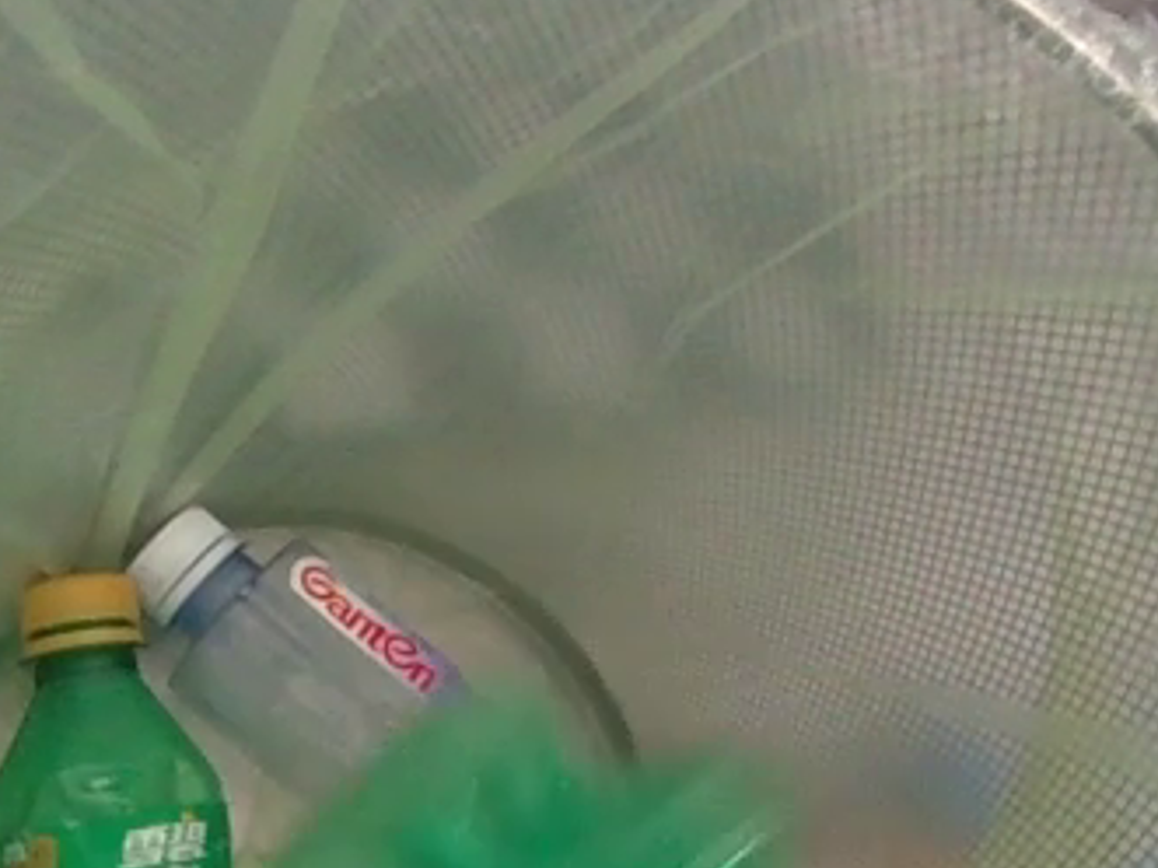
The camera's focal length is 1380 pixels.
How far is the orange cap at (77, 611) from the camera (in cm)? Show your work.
True size ≈ 2.9 cm
Endpoints: (22, 619), (136, 603)
Size in pixels = √((136 − 22)² + (619 − 603)²) = 115 px
Depth = focal length × true size / size in pixels = 1380 × 2.9 / 115 = 34.8 cm
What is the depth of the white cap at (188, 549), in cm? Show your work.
True size ≈ 2.9 cm
Endpoints: (141, 599), (216, 520)
Size in pixels = √((216 − 141)² + (599 − 520)²) = 109 px
Depth = focal length × true size / size in pixels = 1380 × 2.9 / 109 = 36.7 cm
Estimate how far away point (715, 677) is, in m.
0.379
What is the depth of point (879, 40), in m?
0.227
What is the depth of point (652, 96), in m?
0.245
